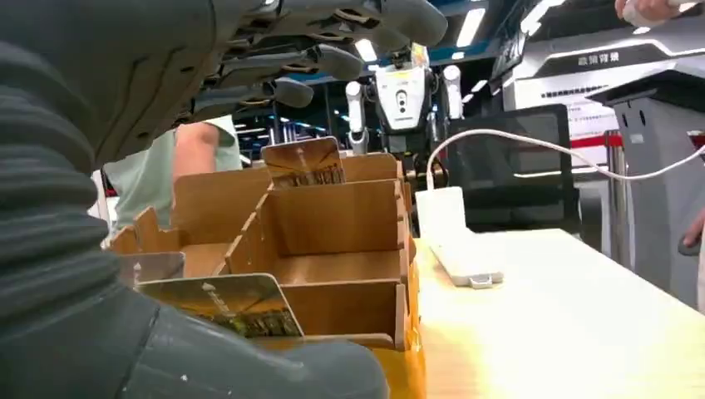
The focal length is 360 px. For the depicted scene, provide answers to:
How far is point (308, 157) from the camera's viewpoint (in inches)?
9.83

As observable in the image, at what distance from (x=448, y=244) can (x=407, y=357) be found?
29.6cm

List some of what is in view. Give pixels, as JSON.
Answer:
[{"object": "card", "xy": [224, 303]}]

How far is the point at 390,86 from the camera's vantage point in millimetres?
2303

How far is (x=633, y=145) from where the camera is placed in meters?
1.179

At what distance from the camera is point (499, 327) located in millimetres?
271

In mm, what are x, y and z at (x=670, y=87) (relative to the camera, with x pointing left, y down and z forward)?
(-872, -330, 998)

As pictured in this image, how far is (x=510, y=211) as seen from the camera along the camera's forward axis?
1.454m

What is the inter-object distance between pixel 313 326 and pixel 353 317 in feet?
0.066

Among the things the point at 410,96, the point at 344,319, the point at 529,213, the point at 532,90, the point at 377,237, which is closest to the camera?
the point at 344,319

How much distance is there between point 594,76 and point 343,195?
6344 millimetres

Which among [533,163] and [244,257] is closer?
[244,257]

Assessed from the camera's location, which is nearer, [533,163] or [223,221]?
[223,221]

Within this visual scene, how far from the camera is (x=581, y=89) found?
207.24 inches

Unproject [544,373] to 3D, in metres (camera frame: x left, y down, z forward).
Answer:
(-0.110, 0.101, 0.211)

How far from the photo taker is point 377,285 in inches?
6.35

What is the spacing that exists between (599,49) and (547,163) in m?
5.182

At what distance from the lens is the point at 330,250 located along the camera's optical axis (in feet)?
0.874
